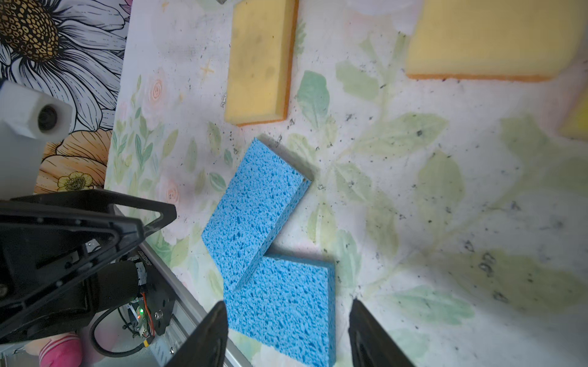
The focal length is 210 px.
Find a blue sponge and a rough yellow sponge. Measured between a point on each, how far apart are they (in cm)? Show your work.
Blue sponge: at (266, 189), depth ≈ 18.7 cm
Rough yellow sponge: at (264, 19), depth ≈ 19.2 cm
Offset in the image plane ≈ 14.8 cm
Depth offset = 19.2 − 18.7 = 0.5 cm
Distance = √(offset in the image plane² + depth offset²) = √(14.8² + 0.5²) = 14.8 cm
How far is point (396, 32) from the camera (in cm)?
15.0
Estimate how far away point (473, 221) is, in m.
0.124
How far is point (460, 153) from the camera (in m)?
0.128
